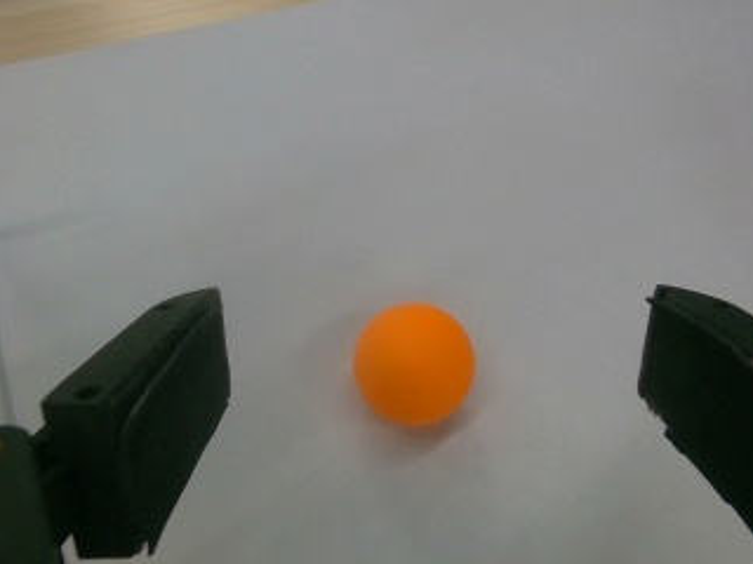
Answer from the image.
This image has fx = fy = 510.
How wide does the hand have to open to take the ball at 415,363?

Approx. 3.9 cm

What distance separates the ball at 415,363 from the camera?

Approx. 15.6 cm

